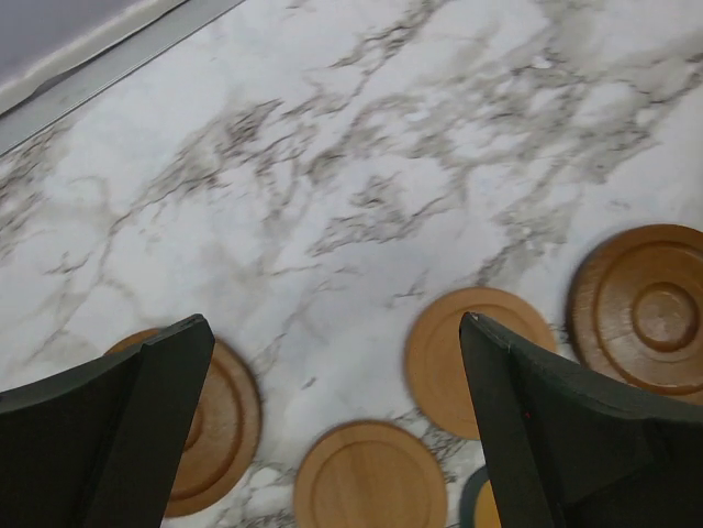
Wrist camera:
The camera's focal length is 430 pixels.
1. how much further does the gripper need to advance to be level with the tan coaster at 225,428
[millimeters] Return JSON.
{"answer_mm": 9}
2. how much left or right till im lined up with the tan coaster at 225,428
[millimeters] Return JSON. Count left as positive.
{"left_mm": 69}
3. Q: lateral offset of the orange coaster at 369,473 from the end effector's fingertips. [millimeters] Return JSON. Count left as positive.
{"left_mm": -15}
